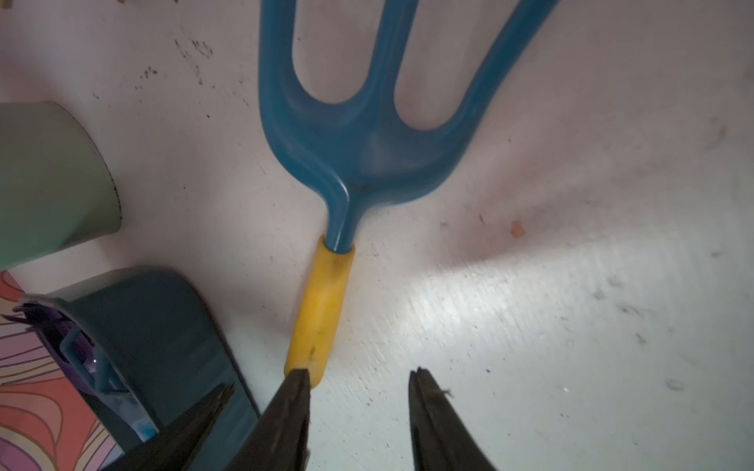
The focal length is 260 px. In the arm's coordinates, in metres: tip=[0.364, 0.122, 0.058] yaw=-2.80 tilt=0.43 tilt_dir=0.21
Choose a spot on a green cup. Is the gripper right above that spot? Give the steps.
Green cup: at (59, 195)
Spot straight below the gripper: (406, 305)
Error right in the image ≈ -0.242 m
Error up in the image ≈ 0.034 m
Image right, in the arm's axes = (cos(yaw), sin(yaw)) = (cos(-2.80), sin(-2.80)) = (-0.942, -0.335)
Image up, in the arm's axes = (-sin(yaw), cos(yaw)) = (0.335, -0.942)
Move = error right × image right + error up × image up = -0.242 × (-0.942, -0.335) + 0.034 × (0.335, -0.942) = (0.239, 0.049) m
New position = tip + move = (0.364, 0.122) + (0.239, 0.049) = (0.603, 0.171) m
Length of the move = √(0.239² + 0.049²) = 0.244 m
Lined up (within 0.02 m)? 0.244 ≥ 0.02, so no
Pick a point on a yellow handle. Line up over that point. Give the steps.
Yellow handle: at (315, 327)
Spot straight below the gripper: (406, 305)
Error right in the image ≈ -0.043 m
Error up in the image ≈ -0.012 m
Image right, in the arm's axes = (cos(yaw), sin(yaw)) = (cos(-2.80), sin(-2.80)) = (-0.942, -0.335)
Image up, in the arm's axes = (-sin(yaw), cos(yaw)) = (0.335, -0.942)
Move = error right × image right + error up × image up = -0.043 × (-0.942, -0.335) + (-0.012) × (0.335, -0.942) = (0.036, 0.026) m
New position = tip + move = (0.364, 0.122) + (0.036, 0.026) = (0.400, 0.148) m
Length of the move = √(0.036² + 0.026²) = 0.044 m
Lined up before the move (within 0.02 m)? 0.044 ≥ 0.02, so no
